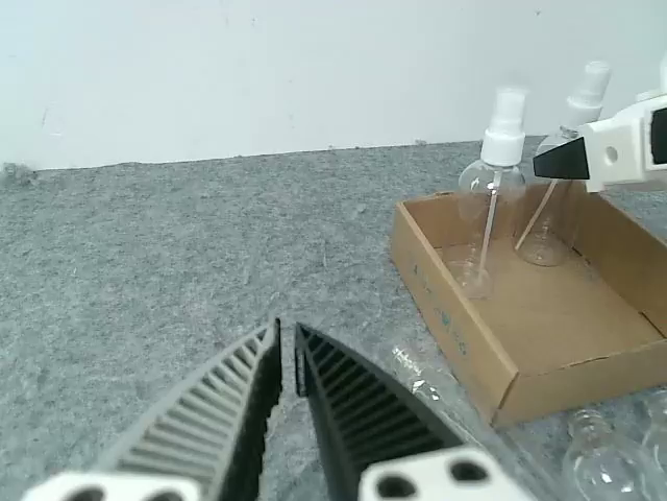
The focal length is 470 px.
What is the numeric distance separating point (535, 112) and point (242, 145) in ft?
1.046

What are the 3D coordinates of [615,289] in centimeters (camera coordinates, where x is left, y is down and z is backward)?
(-20.5, 2.6, -34.3)

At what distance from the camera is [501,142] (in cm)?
26.5

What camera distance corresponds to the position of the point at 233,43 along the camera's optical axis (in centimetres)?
42.2

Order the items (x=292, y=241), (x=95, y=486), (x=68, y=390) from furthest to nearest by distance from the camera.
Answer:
(x=292, y=241)
(x=68, y=390)
(x=95, y=486)

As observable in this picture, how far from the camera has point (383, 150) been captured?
50.8 centimetres

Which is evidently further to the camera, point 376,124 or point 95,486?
point 376,124

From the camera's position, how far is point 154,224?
15.73 inches

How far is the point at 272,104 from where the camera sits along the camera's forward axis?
1.521 feet

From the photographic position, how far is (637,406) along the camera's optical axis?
27.2cm

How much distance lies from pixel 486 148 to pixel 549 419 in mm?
158

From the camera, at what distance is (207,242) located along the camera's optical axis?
0.383 metres

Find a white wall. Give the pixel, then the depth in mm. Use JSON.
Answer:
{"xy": [261, 73], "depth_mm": 442}

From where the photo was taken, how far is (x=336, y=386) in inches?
4.07

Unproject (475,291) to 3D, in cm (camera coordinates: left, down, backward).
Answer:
(-10.4, 2.8, -34.2)

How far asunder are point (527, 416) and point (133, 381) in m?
0.228

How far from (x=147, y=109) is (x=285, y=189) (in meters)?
0.150
